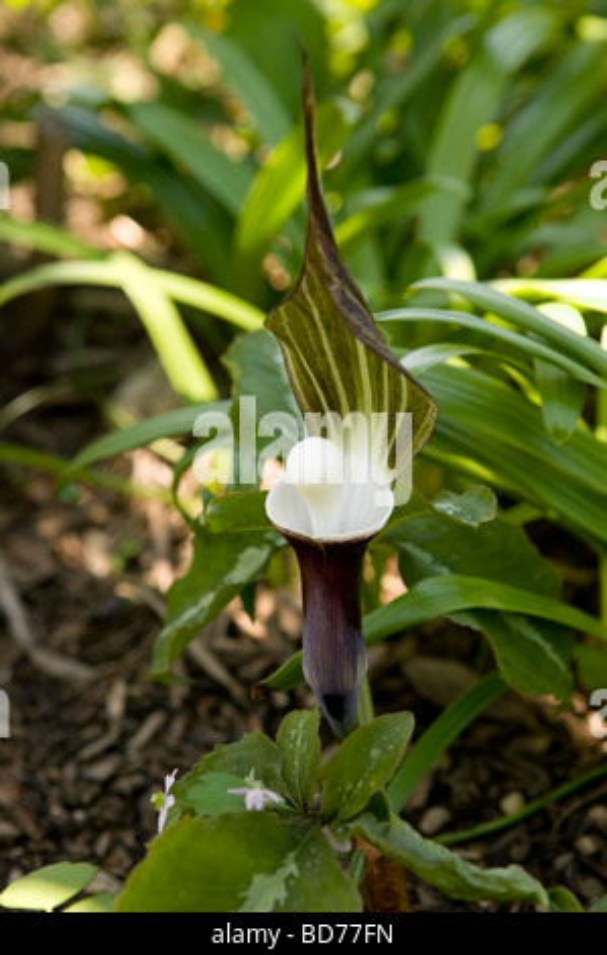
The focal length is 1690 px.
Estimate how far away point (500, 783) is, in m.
0.66
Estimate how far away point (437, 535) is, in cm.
59.7
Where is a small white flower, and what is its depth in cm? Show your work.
Position in the image: (165, 799)
Opposite edges: (159, 834), (173, 771)
Size in the image = √((173 − 159)² + (834 − 771)²) = 65 px
Actual size ≈ 1.9 cm
Distance from the camera = focal length × actual size / size in the image = 1690 × 1.9 / 65 = 49.4 cm
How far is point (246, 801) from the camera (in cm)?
48.0
